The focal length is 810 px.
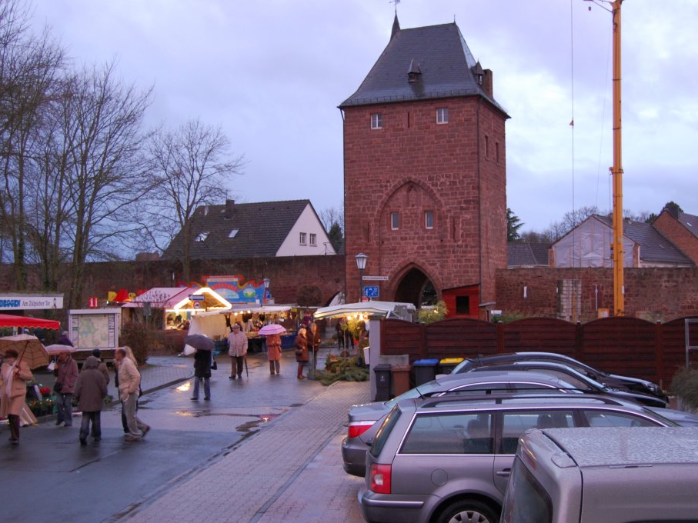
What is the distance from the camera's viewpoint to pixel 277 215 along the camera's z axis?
59.7 m

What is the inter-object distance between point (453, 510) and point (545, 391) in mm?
3006

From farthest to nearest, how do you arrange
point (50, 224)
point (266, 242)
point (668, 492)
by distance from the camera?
point (266, 242) → point (50, 224) → point (668, 492)

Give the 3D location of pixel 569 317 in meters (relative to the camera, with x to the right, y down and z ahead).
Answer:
(11.36, 2.88, 41.56)

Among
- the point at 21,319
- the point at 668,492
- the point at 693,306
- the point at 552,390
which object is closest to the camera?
the point at 668,492

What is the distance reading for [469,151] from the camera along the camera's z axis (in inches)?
1570

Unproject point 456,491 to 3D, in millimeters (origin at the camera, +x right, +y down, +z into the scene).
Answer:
(908, 1934, 6799)

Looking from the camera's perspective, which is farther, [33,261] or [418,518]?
[33,261]

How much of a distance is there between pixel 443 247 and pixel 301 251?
72.1 feet

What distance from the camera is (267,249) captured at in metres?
56.7

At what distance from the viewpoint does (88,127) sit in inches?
1292

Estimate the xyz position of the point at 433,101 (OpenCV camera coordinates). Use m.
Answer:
(4.24, -8.04, 40.45)

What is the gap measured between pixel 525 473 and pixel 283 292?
46078 millimetres

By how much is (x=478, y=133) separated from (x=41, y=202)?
67.2 ft

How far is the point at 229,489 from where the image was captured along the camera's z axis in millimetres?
10166

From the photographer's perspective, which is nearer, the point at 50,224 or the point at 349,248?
the point at 50,224

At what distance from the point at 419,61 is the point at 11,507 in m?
36.3

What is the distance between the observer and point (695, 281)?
132 ft

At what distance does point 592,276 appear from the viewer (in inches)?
1642

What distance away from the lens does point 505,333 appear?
2005 centimetres

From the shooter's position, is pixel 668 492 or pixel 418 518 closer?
pixel 668 492

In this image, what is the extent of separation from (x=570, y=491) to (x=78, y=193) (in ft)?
105

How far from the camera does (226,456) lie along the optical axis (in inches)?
491
